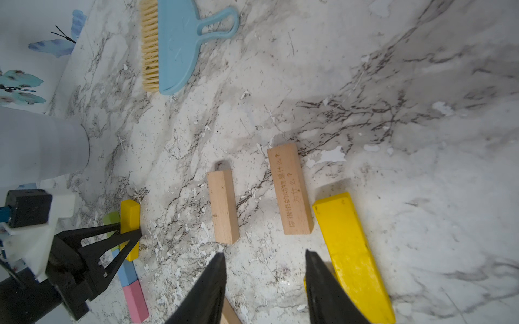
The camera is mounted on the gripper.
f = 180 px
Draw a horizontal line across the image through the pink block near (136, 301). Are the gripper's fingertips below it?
No.
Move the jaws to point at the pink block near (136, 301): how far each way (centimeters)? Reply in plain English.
About 21.1 cm left and 24.5 cm down.
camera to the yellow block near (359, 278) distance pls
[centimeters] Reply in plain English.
About 14.0 cm.
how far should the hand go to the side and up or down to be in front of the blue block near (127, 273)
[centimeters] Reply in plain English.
22.9 cm left and 21.1 cm down should do it.
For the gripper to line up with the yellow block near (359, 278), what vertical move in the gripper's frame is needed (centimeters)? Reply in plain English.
It's 5.0 cm down.
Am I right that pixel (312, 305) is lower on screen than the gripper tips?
Yes.
